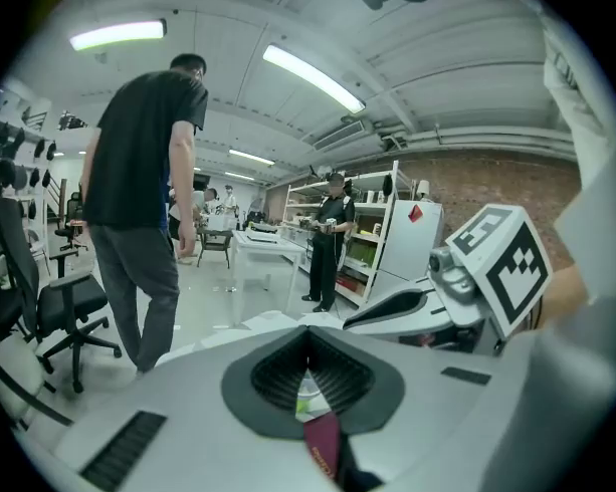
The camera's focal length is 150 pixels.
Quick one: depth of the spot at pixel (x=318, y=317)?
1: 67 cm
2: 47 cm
2: 47 cm
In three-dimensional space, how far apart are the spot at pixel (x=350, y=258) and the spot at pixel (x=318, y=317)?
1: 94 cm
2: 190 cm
2: 190 cm
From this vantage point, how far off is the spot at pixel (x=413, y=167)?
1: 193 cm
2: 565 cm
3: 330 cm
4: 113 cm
1: 193 cm
